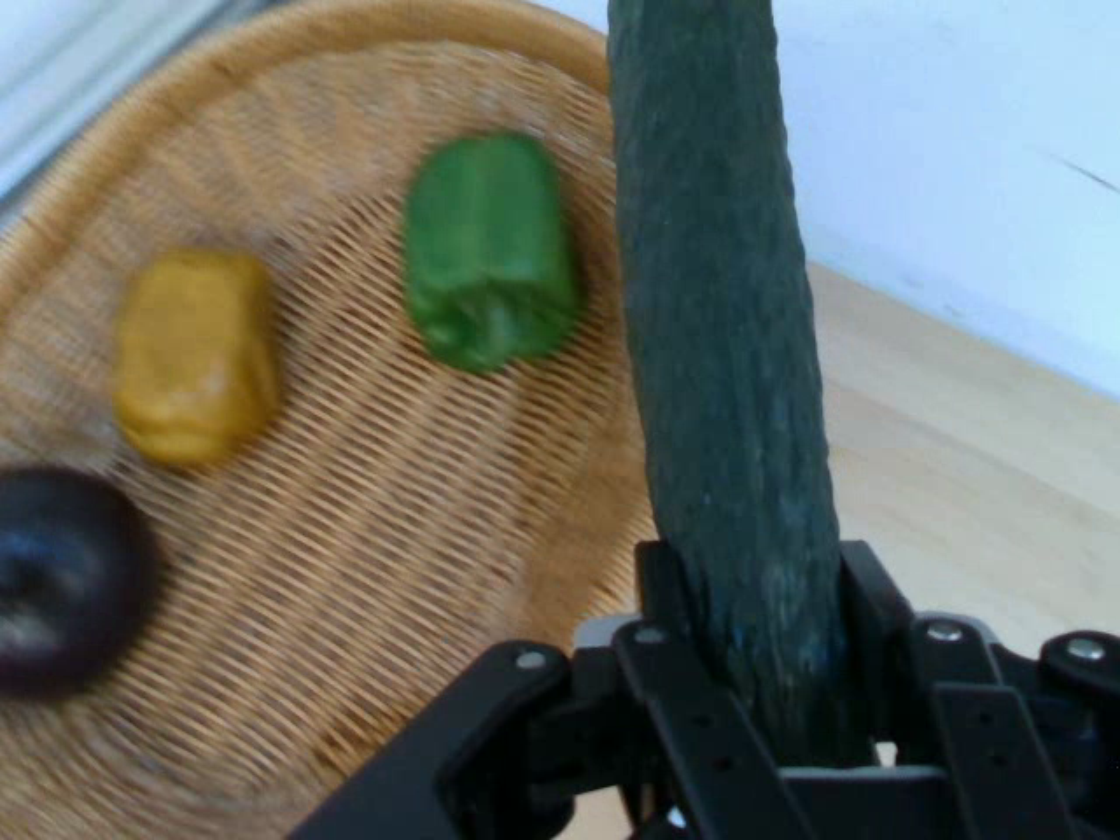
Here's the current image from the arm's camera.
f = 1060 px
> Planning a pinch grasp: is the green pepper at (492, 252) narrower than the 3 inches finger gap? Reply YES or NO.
YES
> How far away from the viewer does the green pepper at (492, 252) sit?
The green pepper at (492, 252) is at a depth of 374 millimetres.
